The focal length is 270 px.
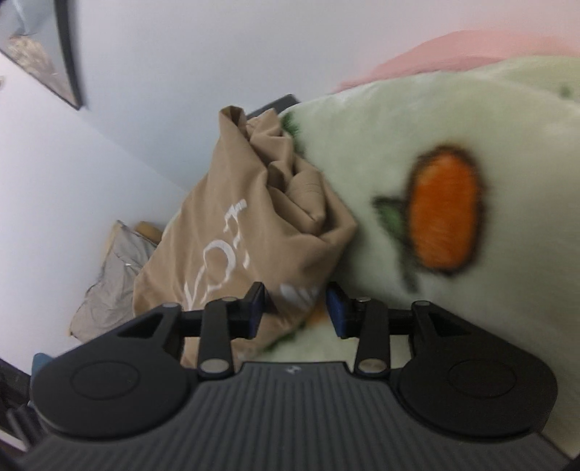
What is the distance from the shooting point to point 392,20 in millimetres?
223

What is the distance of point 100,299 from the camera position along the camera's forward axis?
1008mm

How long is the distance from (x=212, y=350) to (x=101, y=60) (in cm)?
82.9

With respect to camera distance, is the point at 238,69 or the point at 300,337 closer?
the point at 300,337

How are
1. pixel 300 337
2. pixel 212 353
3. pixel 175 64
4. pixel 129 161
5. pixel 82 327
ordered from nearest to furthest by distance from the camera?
pixel 212 353 < pixel 300 337 < pixel 175 64 < pixel 82 327 < pixel 129 161

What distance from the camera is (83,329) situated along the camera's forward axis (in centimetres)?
94.3

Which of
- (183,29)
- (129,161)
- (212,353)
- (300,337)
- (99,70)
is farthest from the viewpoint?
(129,161)

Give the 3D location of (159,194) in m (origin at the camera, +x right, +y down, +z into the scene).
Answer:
(-0.727, -0.159, 1.318)

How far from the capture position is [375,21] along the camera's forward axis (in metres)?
0.236

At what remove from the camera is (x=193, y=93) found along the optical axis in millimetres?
535

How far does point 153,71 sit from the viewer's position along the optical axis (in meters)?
0.498

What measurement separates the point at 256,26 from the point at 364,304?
38.7 centimetres

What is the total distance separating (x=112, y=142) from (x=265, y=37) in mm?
1234

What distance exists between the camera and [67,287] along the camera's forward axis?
1.018 meters

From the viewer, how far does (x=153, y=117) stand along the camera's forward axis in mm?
717

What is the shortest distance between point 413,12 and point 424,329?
304 millimetres

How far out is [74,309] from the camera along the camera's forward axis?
1032mm

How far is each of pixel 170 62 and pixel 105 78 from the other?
362 millimetres

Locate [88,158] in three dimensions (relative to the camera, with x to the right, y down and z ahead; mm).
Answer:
(-1068, -339, 1067)

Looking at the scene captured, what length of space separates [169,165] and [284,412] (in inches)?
48.63

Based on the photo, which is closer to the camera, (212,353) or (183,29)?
(212,353)

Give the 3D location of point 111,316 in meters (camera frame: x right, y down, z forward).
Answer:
(-0.859, 0.432, 0.995)

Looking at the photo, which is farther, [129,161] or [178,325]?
[129,161]
